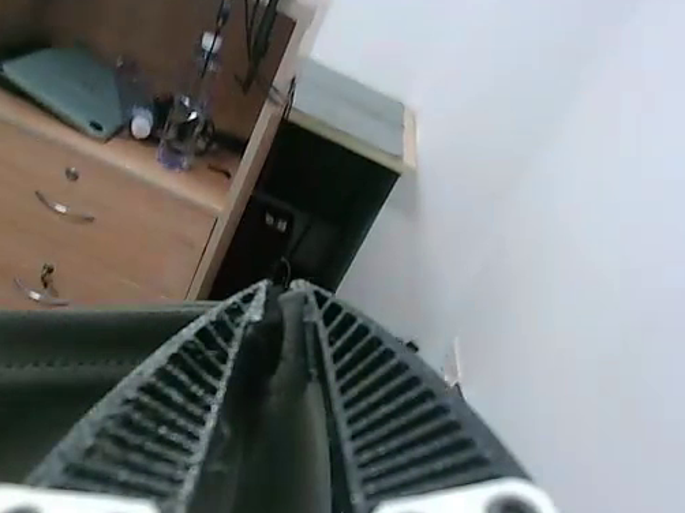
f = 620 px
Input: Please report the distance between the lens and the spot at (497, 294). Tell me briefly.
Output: Looking through the camera, the spot at (497, 294) is about 144 cm away.
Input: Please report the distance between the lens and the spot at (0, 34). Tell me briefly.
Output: Looking through the camera, the spot at (0, 34) is about 99 cm away.
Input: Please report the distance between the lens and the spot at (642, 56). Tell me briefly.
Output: Looking through the camera, the spot at (642, 56) is about 127 cm away.
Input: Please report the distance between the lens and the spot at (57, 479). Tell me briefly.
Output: Looking through the camera, the spot at (57, 479) is about 8 cm away.
